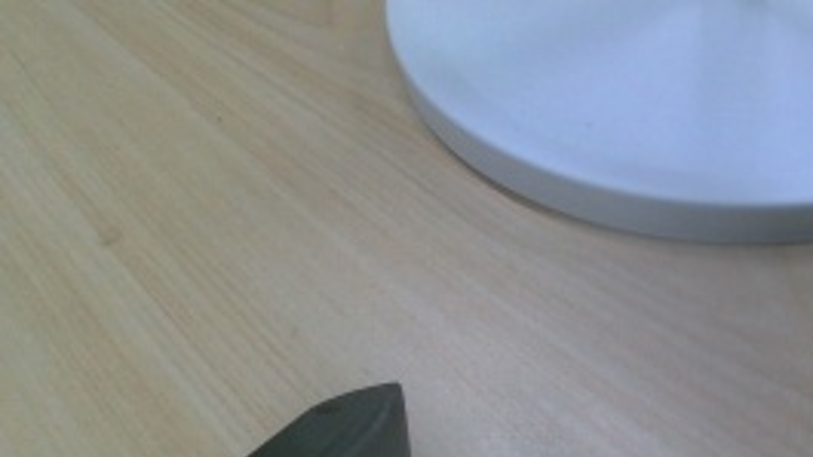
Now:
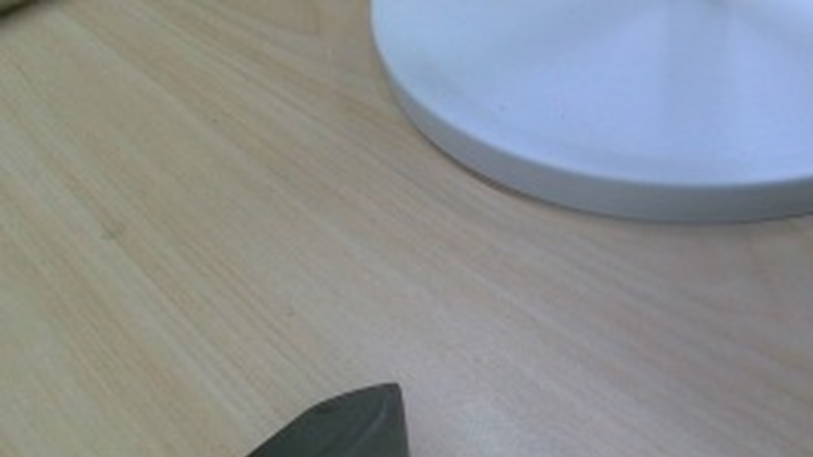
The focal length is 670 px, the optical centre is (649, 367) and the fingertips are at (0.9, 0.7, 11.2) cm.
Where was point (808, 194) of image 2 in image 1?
out of view
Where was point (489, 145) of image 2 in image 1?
[507, 154]
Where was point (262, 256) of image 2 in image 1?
[265, 269]
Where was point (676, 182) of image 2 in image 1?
[709, 200]
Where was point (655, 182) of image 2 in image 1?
[686, 200]
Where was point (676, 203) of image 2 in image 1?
[708, 223]
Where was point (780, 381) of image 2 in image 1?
out of view
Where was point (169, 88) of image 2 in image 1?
[172, 81]
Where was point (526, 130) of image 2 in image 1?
[548, 138]
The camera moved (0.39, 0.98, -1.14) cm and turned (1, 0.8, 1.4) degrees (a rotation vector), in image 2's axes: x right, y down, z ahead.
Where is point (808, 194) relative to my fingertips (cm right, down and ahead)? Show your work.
In image 1: out of view, so can't triangulate
Estimated depth: about 16.2 cm
Right of the camera = (x - centre x) * depth / focal length = (808 - 649) * 16.2 / 670 = 3.8 cm
Down from the camera = (y - centre y) * depth / focal length = (194 - 367) * 16.2 / 670 = -4.2 cm
From the fingertips = (right, down, depth) - fingertips = (3.8, -4.2, 16.2) - (0.9, 0.7, 11.2) = (2.9, -4.9, 5.0) cm
If I closed now, would that point be between the fingertips? no
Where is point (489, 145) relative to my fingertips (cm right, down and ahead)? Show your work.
In image 1: (507, 154)
Lens distortion: small
Without the rotation = (507, 154) rotated by (-1, -0.8, -1.4) degrees = (493, 170)
Parallax in y = 170 - 145 = 25 px
Pixels from centre = 170 - 367 = -197 px
Depth = (focal length * move down - pixels from centre * move ahead) / parallax = (670 * 0.98 - (-197) * (-1.14)) / 25 = (656.6 - 224.58) / 25 = 432.02 / 25 = 17.3 cm
Right of the camera = (x - centre x) * depth / focal length = (489 - 649) * 17.3 / 670 = -4.1 cm
Down from the camera = (y - centre y) * depth / focal length = (145 - 367) * 17.3 / 670 = -5.7 cm
From the fingertips = (right, down, depth) - fingertips = (-4.1, -5.7, 17.3) - (0.9, 0.7, 11.2) = (-5.0, -6.4, 6.1) cm
If I closed now, would that point be between the fingertips? no
